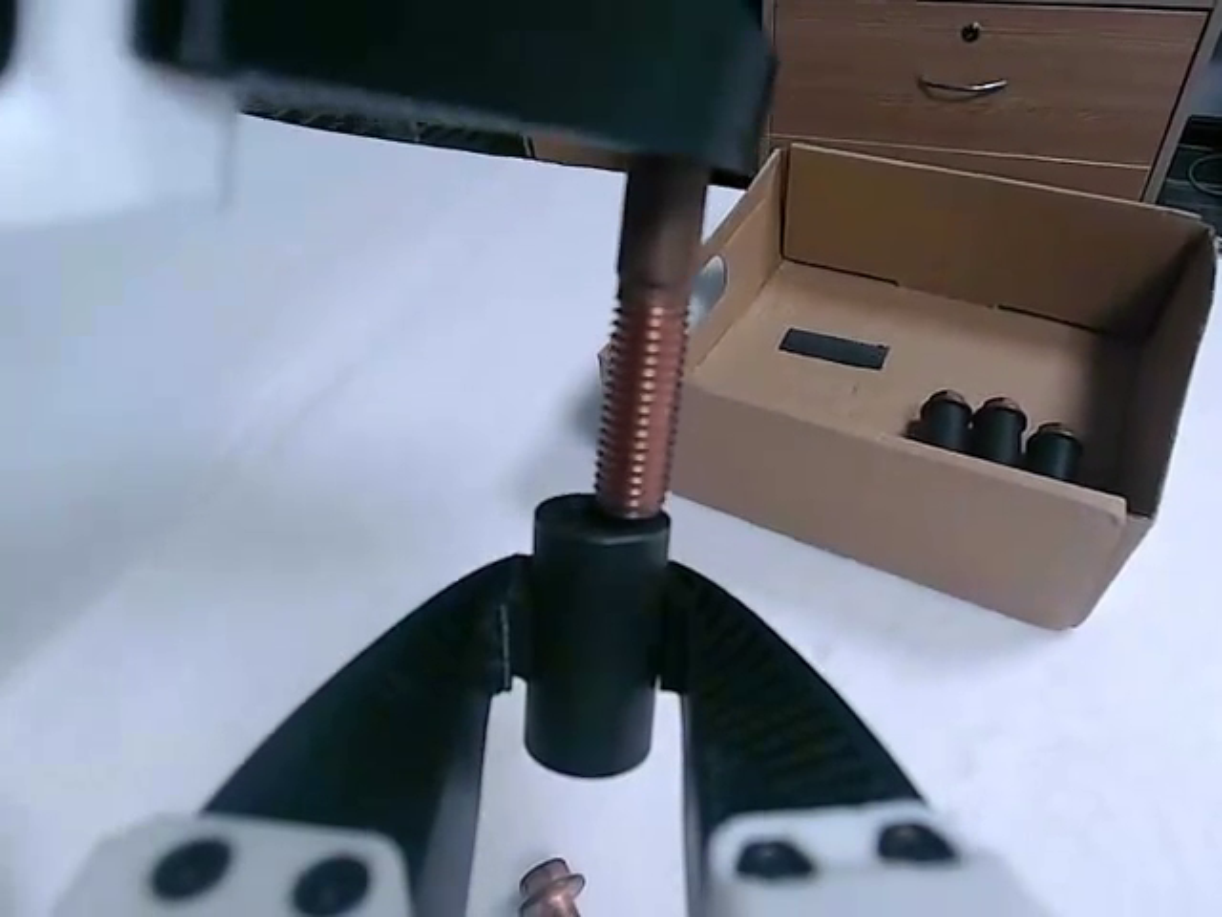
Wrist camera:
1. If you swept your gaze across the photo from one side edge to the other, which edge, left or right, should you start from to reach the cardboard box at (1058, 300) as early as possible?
Right.
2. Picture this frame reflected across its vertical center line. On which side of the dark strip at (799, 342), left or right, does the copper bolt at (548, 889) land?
Right.
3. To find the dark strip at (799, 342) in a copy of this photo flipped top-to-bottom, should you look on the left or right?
Right.
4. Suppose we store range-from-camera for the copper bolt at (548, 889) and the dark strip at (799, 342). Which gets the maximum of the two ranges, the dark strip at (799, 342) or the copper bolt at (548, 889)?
The dark strip.
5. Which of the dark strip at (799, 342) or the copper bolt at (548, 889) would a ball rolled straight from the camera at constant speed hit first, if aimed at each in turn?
The copper bolt.
